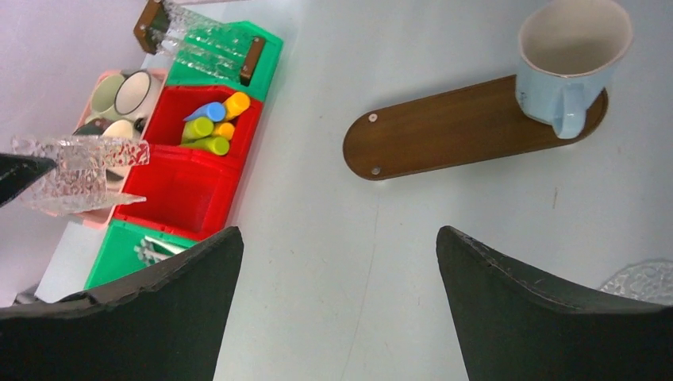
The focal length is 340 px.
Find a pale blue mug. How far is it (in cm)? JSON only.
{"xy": [575, 35], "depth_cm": 31.5}
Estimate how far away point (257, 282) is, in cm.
49.3
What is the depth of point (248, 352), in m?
0.47
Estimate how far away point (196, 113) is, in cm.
54.9
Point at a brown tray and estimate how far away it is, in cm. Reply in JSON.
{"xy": [459, 127], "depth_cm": 41.6}
